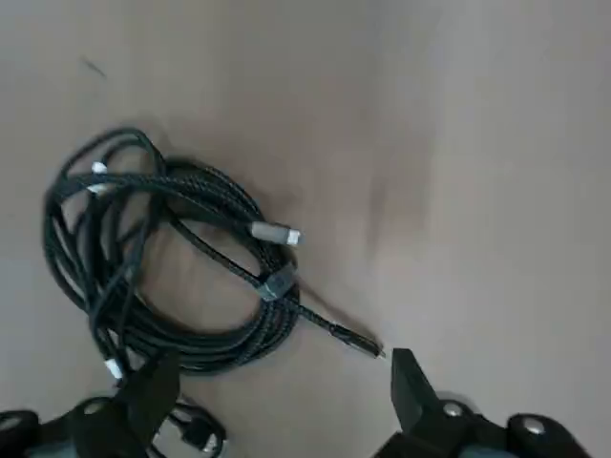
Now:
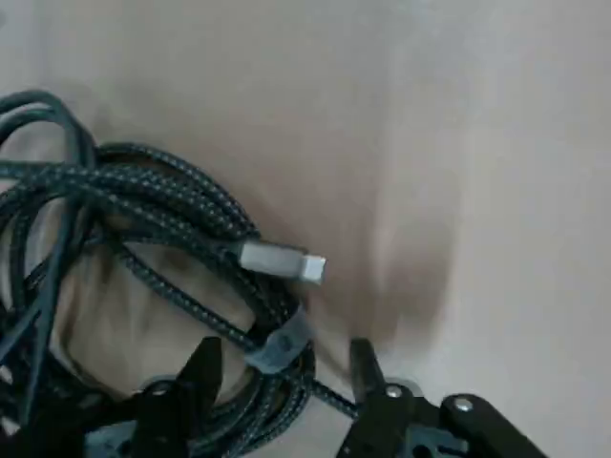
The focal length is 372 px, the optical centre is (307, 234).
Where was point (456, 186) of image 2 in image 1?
[390, 188]
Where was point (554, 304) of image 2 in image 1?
[453, 266]
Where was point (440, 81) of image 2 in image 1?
[380, 121]
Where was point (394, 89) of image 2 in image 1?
[351, 125]
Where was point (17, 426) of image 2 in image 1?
[115, 334]
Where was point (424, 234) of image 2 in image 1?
[370, 218]
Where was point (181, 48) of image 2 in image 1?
[218, 96]
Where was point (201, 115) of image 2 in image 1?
[230, 139]
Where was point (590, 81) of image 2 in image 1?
[475, 123]
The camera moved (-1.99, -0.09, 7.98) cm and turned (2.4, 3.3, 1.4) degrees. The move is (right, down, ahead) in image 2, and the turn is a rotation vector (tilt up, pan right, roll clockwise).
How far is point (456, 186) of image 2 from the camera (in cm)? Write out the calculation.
Match in image 1: (390, 188)
Lens distortion: small
Corrected for the turn = (390, 188) rotated by (-2.4, -3.3, -1.4) degrees = (367, 202)
Shift in x = 367 - 456 = -89 px
Pixels from centre = 367 - 307 = 60 px
Depth = (focal length * move right - pixels from centre * move ahead) / shift = (372 * (-1.99) - 60 * 7.98) / (-89) = (-740.28 - 478.8) / (-89) = -1219.08 / (-89) = 13.7 cm
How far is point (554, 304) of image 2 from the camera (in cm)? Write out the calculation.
Match in image 1: (453, 266)
Lens distortion: small
Corrected for the turn = (453, 266) rotated by (-2.4, -3.3, -1.4) degrees = (430, 278)
Shift in x = 430 - 554 = -124 px
Pixels from centre = 430 - 307 = 123 px
Depth = (focal length * move right - pixels from centre * move ahead) / shift = (372 * (-1.99) - 123 * 7.98) / (-124) = (-740.28 - 981.54) / (-124) = -1721.82 / (-124) = 13.9 cm
